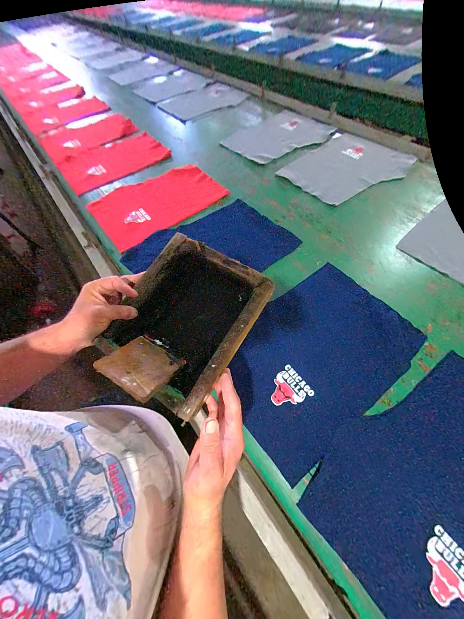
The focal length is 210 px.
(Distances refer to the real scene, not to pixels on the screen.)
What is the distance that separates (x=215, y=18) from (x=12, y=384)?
274.3 centimetres

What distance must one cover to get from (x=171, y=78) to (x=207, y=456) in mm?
1916

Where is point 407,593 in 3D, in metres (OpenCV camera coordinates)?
(0.274, 0.443, 0.334)

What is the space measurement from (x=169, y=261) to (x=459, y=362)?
67.5 cm

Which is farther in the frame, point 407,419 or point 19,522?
point 407,419

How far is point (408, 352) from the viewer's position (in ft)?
1.649

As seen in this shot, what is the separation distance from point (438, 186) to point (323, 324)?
714 mm

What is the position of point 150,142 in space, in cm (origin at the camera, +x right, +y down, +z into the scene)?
(-35.7, -72.9, 93.0)

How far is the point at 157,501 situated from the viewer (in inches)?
11.09

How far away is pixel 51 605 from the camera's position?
15.5 cm

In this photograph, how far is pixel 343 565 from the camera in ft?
1.154

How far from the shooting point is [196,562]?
0.242 meters

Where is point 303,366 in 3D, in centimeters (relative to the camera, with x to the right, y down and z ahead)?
(16.9, 13.5, 50.5)

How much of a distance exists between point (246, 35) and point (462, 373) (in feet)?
7.052

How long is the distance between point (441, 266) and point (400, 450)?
20.21 inches

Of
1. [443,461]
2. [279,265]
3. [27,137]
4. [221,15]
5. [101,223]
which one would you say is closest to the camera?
[443,461]

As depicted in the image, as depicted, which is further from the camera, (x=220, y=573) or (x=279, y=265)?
(x=279, y=265)

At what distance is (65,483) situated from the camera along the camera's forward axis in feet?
0.761

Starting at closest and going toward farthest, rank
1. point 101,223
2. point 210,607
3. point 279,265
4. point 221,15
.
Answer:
point 210,607 → point 279,265 → point 101,223 → point 221,15

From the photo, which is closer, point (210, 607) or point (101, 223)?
point (210, 607)

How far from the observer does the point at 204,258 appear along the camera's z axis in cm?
40.8

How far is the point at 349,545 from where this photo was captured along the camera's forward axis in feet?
1.177

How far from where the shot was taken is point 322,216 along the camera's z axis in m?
0.725
